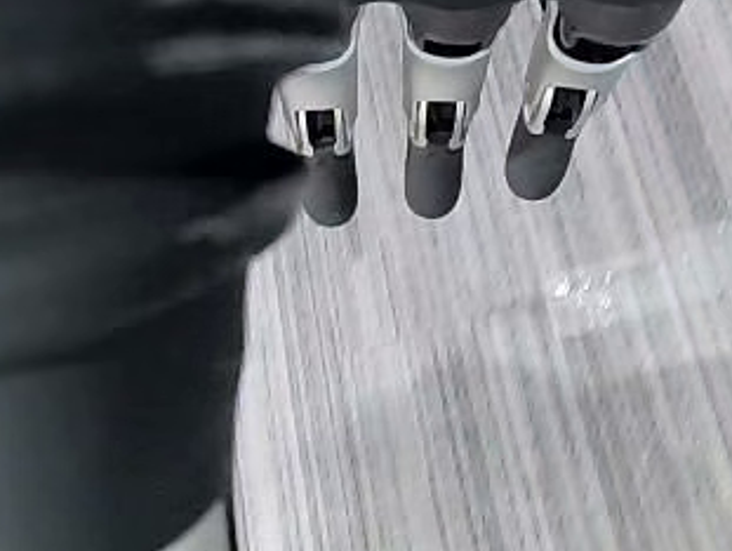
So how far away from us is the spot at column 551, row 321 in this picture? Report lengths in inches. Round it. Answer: 23 inches or so.
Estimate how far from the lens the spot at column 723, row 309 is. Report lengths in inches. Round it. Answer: The depth is 20 inches.
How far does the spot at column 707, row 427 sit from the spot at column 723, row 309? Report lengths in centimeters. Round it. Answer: My estimate is 9 centimeters.
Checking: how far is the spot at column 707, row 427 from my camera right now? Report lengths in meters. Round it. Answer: The camera is 0.51 meters from the spot at column 707, row 427.
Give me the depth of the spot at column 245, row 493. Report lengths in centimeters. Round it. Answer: The depth is 69 centimeters.
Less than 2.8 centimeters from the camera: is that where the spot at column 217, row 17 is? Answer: No.
